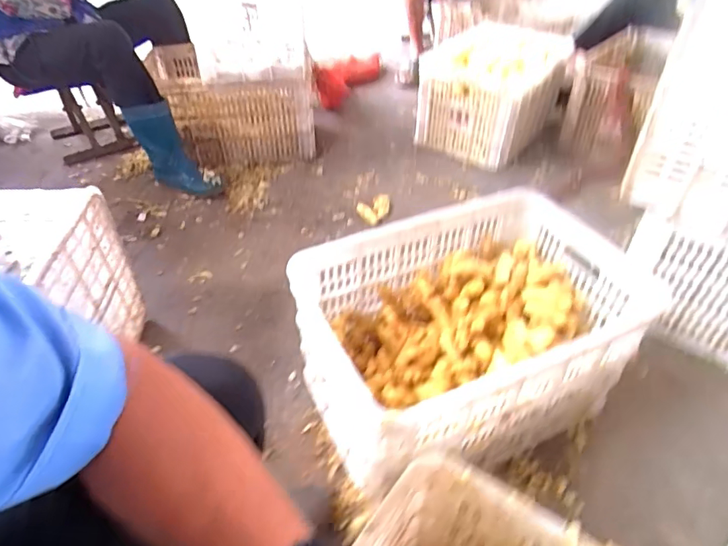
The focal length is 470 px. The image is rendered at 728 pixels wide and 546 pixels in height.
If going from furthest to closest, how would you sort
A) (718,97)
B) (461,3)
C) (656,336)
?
(461,3)
(656,336)
(718,97)

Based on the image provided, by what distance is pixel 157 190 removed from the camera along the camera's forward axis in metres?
1.50

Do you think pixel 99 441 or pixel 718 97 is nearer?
pixel 99 441

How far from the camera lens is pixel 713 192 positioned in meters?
0.81

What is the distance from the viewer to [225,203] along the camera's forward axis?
4.619 ft

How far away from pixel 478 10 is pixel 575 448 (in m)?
2.25

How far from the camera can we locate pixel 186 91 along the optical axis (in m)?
1.40

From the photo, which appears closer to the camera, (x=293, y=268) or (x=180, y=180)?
(x=293, y=268)

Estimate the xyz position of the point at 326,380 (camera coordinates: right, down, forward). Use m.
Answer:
(-0.062, 0.181, 0.797)

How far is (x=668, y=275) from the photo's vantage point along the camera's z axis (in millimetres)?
931

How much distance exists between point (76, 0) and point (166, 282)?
840 mm

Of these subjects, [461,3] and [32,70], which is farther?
[461,3]

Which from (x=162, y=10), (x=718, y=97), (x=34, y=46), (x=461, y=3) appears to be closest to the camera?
(x=718, y=97)

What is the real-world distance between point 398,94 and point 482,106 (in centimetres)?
76.1

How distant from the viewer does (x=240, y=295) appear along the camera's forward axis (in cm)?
115.8

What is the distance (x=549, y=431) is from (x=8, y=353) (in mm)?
825

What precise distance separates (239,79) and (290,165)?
0.34 meters

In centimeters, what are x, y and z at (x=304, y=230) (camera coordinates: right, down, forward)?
(-16.0, -11.4, 127.0)

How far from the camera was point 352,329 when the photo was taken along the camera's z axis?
0.94 m

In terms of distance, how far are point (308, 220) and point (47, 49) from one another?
0.86 m

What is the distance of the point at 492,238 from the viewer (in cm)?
96.0

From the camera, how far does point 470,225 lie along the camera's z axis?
947 mm

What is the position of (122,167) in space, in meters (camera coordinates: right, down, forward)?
(-0.823, -0.360, 1.614)
